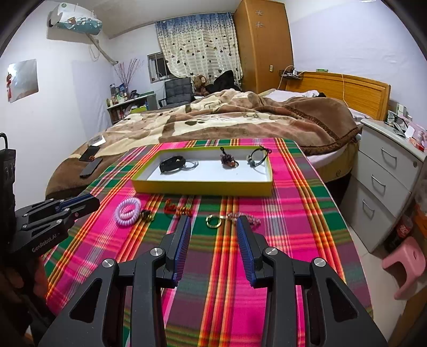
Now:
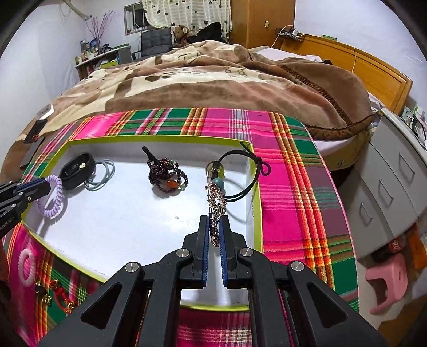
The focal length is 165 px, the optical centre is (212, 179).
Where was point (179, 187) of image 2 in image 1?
[235, 166]
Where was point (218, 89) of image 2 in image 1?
[241, 130]
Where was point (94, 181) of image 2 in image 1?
[187, 167]
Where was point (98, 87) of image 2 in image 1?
[142, 127]
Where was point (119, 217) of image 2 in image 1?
[208, 176]
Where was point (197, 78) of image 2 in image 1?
[225, 123]
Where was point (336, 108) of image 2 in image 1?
[326, 130]
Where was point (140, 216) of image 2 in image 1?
[220, 175]
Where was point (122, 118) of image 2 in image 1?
[189, 143]
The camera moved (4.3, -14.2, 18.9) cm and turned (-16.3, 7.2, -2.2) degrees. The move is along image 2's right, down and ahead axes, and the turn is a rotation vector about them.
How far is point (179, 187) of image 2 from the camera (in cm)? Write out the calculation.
Same point in image 1: (235, 166)
Lens distortion: small
Corrected for the turn = (235, 166) rotated by (16.3, -7.2, 2.2) degrees = (216, 117)
Parallax in y = 117 − 187 = -70 px
Pixels from centre = 117 − 179 = -62 px
Depth = (focal length × move down − pixels from centre × move ahead) ÷ parallax = (165 × (-14.2) − (-62) × 18.9) ÷ (-70) = (-2343 − (-1171.8)) ÷ (-70) = -1171.2 ÷ (-70) = 16.7 cm
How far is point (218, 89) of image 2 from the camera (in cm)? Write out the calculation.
Same point in image 1: (241, 130)
Lens distortion: too large to triangulate
Depth by eye ≈ 49.6 cm
